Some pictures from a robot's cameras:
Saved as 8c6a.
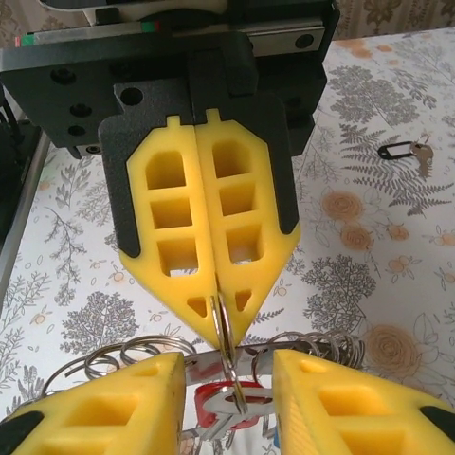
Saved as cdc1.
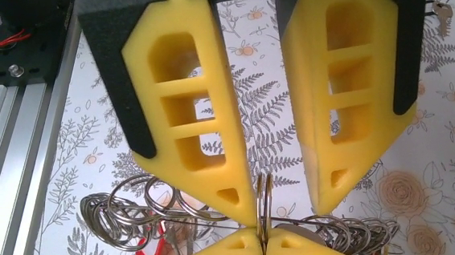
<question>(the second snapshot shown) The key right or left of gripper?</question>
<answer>right</answer>
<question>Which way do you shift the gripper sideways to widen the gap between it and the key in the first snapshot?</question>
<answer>left</answer>
